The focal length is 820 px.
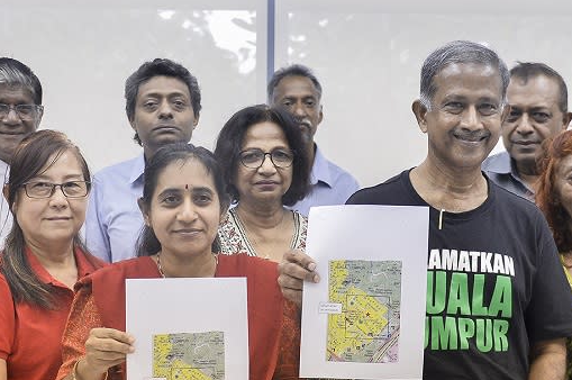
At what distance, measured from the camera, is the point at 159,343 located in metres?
2.15

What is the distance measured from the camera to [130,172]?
117 inches

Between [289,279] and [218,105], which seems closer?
[289,279]

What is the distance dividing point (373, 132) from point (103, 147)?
1.29m

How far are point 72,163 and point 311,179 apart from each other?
0.92 m

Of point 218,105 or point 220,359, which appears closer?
point 220,359

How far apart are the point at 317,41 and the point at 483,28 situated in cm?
79

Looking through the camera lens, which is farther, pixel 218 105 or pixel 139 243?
pixel 218 105

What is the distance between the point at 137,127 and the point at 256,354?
50.6 inches

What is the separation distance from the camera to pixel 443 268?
223 cm

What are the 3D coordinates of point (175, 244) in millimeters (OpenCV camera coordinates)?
(-315, 157, 2357)

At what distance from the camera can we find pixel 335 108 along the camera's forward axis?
153 inches

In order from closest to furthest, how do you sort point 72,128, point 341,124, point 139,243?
point 139,243
point 72,128
point 341,124

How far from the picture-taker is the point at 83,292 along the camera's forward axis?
2.35 metres

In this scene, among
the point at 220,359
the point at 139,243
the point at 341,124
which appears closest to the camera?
the point at 220,359

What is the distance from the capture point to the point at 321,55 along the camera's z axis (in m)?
3.90

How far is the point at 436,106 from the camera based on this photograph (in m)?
2.32

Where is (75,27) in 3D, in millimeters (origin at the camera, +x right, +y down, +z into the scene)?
(-937, -722, 3742)

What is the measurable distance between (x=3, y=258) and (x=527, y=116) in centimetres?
206

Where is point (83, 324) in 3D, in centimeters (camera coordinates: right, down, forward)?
(-56, 37, 227)

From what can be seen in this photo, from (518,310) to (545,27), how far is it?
210 cm

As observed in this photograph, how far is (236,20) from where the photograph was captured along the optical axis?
3.87 meters

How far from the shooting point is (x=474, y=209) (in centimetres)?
229
